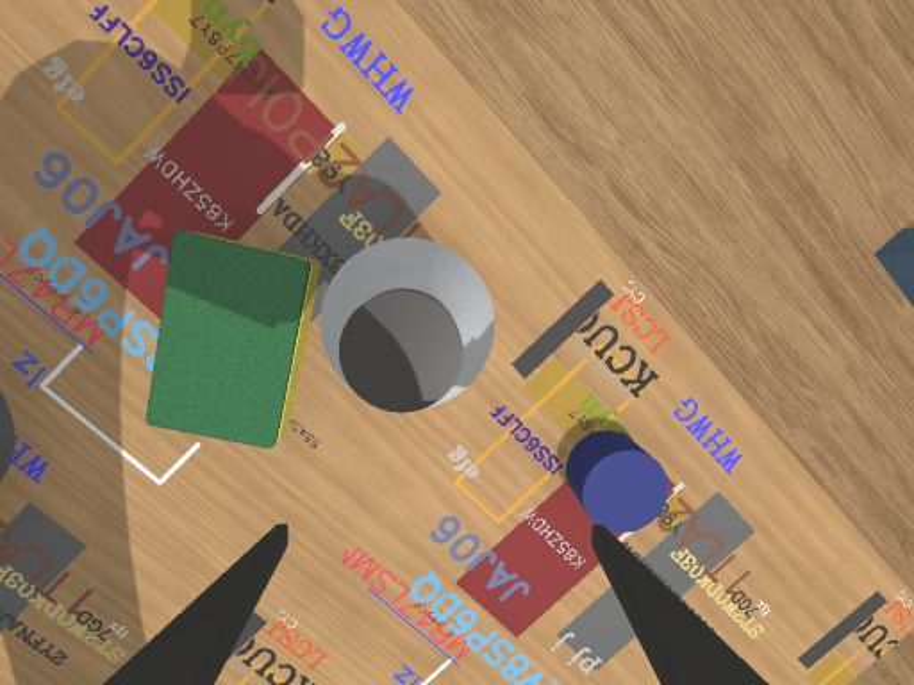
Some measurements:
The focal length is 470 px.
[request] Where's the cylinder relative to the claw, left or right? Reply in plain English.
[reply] In this image, the cylinder sits on the gripper's right.
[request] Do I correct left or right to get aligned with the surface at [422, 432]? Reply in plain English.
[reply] From the hand's current position, the surface at [422, 432] is to the left.
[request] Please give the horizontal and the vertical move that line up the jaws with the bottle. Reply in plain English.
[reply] The gripper is lined up with the bottle once it moves 8 mm to the left and 56 mm up.
